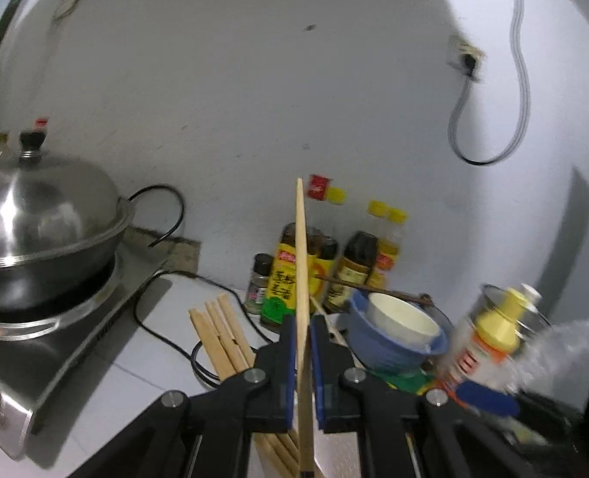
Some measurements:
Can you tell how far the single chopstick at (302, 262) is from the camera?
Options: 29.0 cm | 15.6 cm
15.6 cm
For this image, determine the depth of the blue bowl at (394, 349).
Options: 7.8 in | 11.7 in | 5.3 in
11.7 in
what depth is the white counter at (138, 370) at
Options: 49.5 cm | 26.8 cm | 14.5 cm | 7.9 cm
26.8 cm
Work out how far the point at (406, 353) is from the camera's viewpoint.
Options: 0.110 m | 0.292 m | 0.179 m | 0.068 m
0.292 m
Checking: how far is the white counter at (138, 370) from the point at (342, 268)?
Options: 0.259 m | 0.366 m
0.366 m
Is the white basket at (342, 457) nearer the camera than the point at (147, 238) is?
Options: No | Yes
Yes
